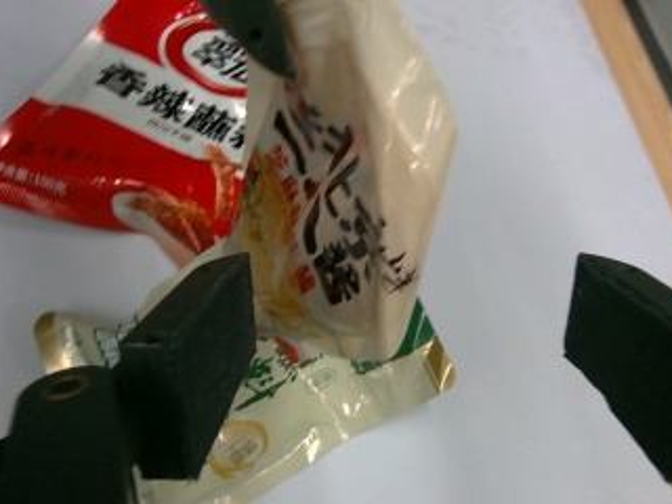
> Find the distance between the pouch at (349, 190) and the camera.
A. 0.093 m
B. 0.133 m
A
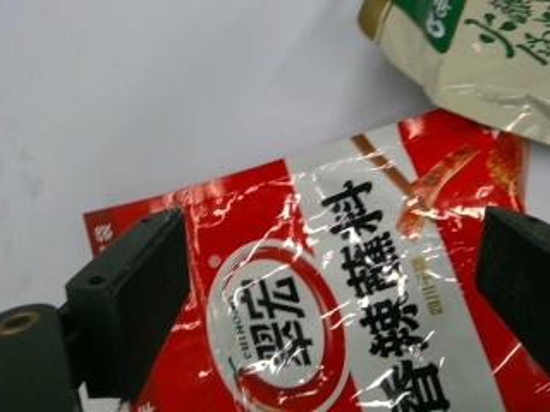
> Find the distance between the point at (195, 121) and the camera.
A. 0.098 m
B. 0.045 m
C. 0.214 m
C
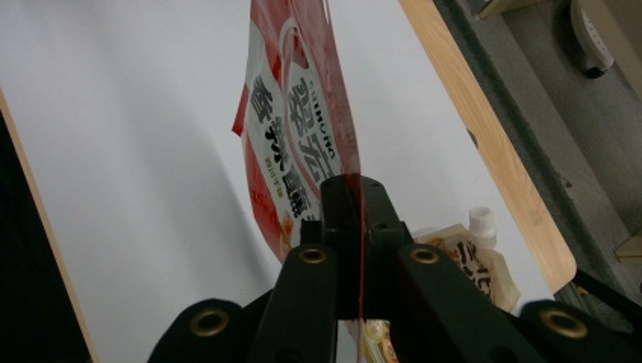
> Find the distance between the pouch at (299, 136) and the camera.
A. 0.146 m
B. 0.016 m
C. 0.034 m
D. 0.071 m
A
